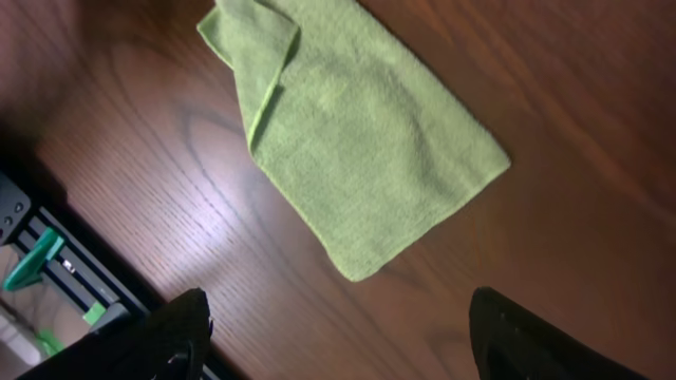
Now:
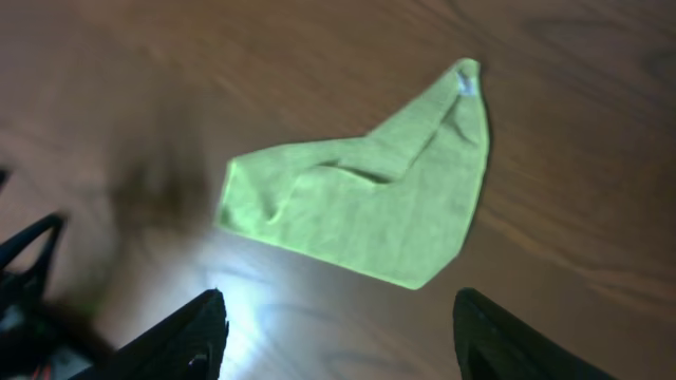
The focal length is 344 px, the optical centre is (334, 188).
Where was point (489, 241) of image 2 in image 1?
[557, 154]
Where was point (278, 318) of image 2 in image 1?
[269, 191]
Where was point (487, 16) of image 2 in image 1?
out of view
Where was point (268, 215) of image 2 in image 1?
[284, 60]
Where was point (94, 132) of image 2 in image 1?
out of view
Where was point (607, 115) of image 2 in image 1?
out of view
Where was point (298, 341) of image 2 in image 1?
[288, 223]
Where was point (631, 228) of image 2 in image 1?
out of view
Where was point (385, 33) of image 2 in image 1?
out of view
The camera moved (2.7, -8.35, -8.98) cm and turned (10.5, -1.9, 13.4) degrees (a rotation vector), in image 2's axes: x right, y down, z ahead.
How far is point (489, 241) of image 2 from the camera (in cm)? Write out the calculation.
Same point in image 1: (557, 154)
Lens distortion: small
Without the rotation = (557, 154) rotated by (-10.5, 1.9, -13.4) degrees = (563, 164)
Disparity in y = 164 − 241 = -77 px
Pixels from centre = 164 − 188 = -24 px
Depth = (focal length × move down − pixels from centre × move ahead) / disparity = (344 × (-8.35) − (-24) × (-8.98)) / (-77) = (-2872.4 − 215.52) / (-77) = -3087.92 / (-77) = 40.1 cm
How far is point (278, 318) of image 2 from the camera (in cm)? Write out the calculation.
Same point in image 1: (269, 191)
Lens distortion: small
Without the rotation = (269, 191) rotated by (-10.5, 1.9, -13.4) degrees = (289, 268)
Disparity in y = 268 − 318 = -50 px
Pixels from centre = 268 − 188 = 80 px
Depth = (focal length × move down − pixels from centre × move ahead) / disparity = (344 × (-8.35) − 80 × (-8.98)) / (-50) = (-2872.4 − (-718.4)) / (-50) = -2154 / (-50) = 43.1 cm
